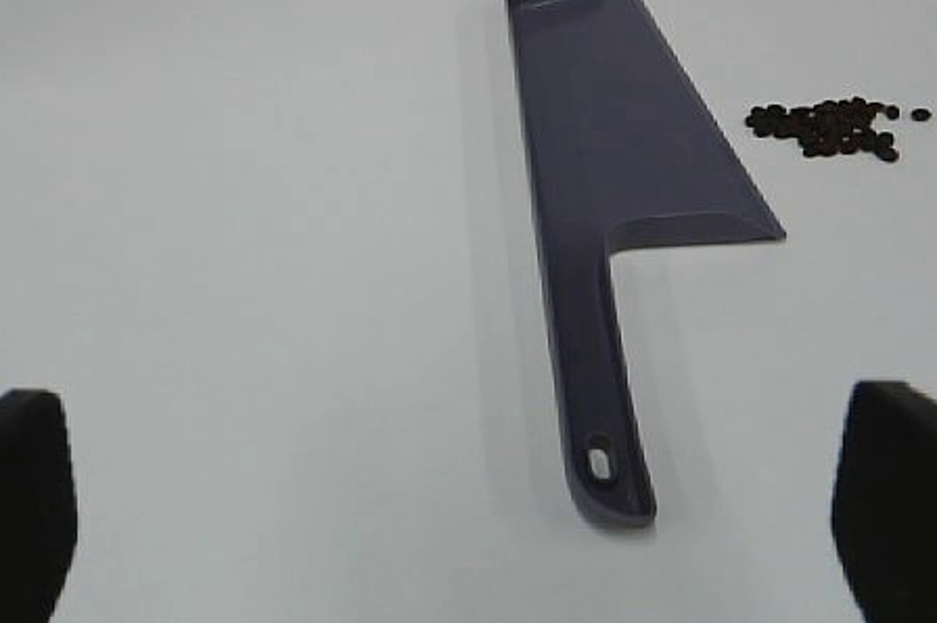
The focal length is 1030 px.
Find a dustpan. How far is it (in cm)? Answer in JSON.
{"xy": [615, 149], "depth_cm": 52.4}
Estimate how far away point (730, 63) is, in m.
0.57
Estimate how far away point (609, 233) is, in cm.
48.5
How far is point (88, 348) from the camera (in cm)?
44.7
